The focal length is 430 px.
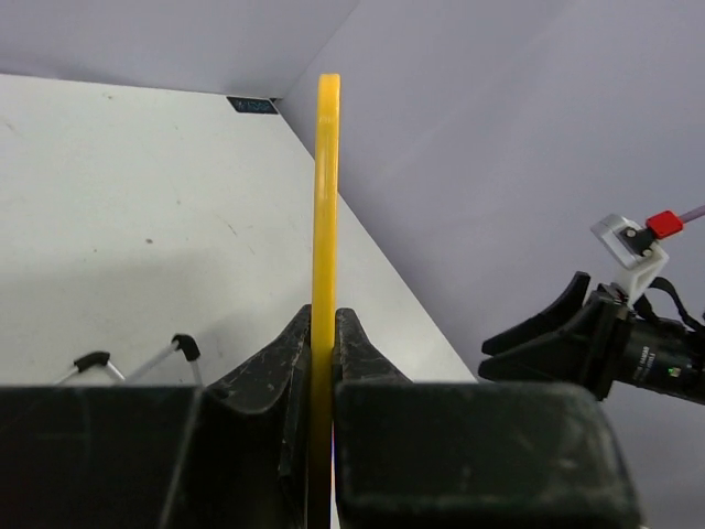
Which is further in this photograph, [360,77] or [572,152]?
[360,77]

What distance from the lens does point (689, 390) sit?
0.335 metres

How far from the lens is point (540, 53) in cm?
61.2

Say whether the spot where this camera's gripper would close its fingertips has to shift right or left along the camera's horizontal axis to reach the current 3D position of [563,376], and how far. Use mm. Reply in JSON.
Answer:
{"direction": "right", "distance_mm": 187}

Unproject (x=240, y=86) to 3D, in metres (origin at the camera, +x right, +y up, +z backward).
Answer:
(-0.173, 0.305, -0.719)

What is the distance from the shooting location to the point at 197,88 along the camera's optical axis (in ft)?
2.138

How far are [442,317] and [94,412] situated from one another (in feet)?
2.576

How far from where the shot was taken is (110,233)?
1.376 ft

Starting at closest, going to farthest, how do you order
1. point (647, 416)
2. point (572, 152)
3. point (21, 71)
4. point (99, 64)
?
point (21, 71)
point (99, 64)
point (572, 152)
point (647, 416)

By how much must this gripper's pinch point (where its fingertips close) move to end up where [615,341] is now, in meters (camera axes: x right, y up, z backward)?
(0.217, -0.039, -0.184)

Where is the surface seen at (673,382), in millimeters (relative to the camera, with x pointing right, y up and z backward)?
(259, -90, -336)

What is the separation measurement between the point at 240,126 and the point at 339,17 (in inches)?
10.08

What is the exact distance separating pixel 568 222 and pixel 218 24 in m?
0.572

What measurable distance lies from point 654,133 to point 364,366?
665mm

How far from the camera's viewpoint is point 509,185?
2.220ft

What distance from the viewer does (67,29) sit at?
446mm

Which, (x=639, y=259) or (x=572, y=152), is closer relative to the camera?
(x=639, y=259)

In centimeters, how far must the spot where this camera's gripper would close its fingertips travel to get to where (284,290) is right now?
39.8

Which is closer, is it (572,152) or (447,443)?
(447,443)

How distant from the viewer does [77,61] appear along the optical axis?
486 millimetres

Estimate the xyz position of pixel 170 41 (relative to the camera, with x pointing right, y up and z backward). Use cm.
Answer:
(-22.1, 28.8, -54.3)

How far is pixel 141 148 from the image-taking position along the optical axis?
0.510 m

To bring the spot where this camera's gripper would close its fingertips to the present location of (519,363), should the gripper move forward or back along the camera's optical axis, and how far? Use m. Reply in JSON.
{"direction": "forward", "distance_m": 0.219}

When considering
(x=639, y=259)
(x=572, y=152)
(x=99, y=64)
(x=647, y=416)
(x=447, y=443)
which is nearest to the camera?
(x=447, y=443)

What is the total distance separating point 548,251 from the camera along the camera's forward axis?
67.4 centimetres

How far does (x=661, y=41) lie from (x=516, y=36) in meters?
0.179
